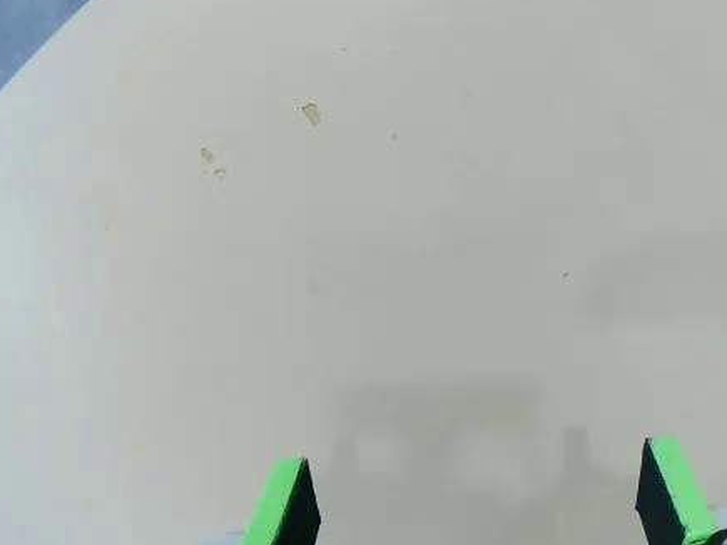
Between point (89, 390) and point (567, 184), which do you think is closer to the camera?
point (567, 184)

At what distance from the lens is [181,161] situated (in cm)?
29.7

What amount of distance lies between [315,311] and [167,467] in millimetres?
107

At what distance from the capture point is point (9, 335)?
12.43 inches

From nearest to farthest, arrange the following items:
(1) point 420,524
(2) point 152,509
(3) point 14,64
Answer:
1. (1) point 420,524
2. (2) point 152,509
3. (3) point 14,64

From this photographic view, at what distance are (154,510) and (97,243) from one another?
14.2 cm

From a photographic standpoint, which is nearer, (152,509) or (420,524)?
(420,524)

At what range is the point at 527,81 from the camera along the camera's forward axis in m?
0.252

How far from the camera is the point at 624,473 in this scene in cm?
21.5

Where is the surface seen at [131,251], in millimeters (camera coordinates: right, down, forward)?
(-120, -10, 297)

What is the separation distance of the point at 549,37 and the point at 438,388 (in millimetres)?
164

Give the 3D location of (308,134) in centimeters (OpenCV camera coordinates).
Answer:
(-2.6, -6.5, 27.8)

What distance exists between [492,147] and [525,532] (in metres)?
0.162

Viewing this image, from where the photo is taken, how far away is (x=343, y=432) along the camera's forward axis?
25.1 centimetres

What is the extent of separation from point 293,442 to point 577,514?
12.4 centimetres

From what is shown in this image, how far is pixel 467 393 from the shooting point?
0.239 m

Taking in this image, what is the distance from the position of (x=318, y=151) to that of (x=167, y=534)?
199 millimetres

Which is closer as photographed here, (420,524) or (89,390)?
(420,524)

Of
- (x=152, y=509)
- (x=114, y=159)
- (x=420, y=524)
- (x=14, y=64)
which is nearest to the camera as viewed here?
(x=420, y=524)

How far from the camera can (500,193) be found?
24.8cm

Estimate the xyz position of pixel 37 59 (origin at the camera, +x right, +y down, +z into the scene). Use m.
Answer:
(-0.222, -0.141, 0.348)

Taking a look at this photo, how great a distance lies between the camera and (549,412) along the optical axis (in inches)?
8.99

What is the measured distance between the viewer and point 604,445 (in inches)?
8.65
